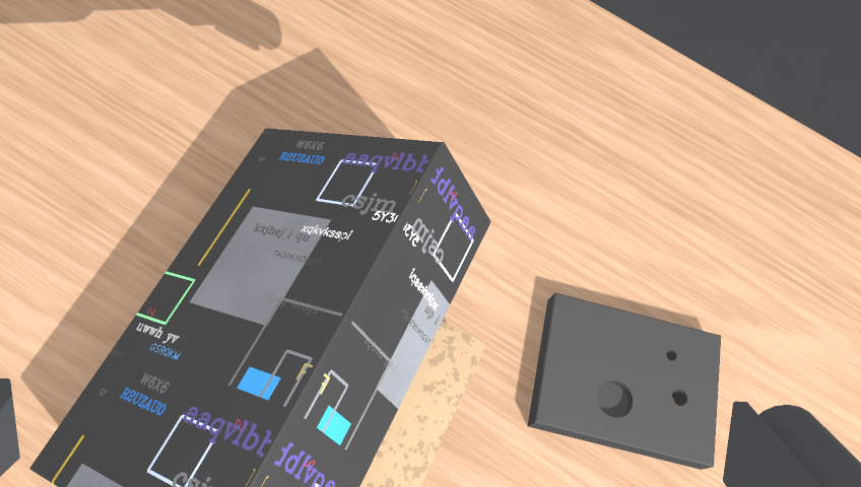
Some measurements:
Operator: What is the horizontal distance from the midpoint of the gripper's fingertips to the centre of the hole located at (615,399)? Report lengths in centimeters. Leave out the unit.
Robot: 11
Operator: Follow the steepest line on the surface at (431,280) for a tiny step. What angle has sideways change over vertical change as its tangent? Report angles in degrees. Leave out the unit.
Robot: 36
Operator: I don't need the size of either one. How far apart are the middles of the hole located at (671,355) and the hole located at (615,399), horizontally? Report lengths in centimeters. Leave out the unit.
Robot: 3
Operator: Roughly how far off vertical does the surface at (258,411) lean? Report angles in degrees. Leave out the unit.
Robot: 54
